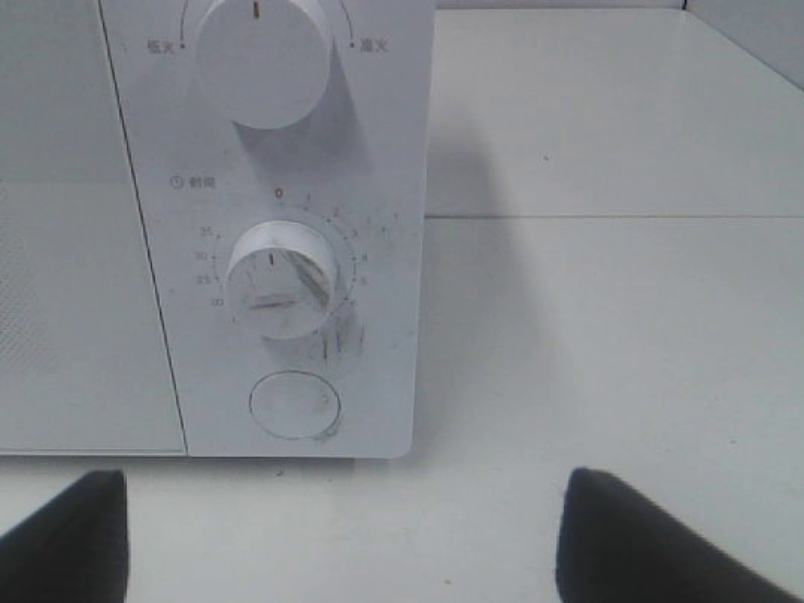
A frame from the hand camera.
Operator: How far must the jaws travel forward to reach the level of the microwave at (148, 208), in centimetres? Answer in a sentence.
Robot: Only counting the approach direction, the microwave at (148, 208) is forward of the fingertip plane by 14.3 centimetres.
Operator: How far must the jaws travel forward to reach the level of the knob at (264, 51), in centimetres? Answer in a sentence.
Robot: Only counting the approach direction, the knob at (264, 51) is forward of the fingertip plane by 11.1 centimetres.
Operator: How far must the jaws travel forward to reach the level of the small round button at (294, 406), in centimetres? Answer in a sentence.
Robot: Only counting the approach direction, the small round button at (294, 406) is forward of the fingertip plane by 16.1 centimetres.
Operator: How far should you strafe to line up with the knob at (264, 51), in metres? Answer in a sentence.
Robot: The left-right offset of the knob at (264, 51) with respect to the end effector is 0.019 metres left.
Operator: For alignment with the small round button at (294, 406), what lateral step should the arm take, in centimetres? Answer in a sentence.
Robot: The TCP must translate sideways to align with the small round button at (294, 406), by 1.7 centimetres left.
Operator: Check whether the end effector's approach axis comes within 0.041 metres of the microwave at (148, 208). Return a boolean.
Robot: False
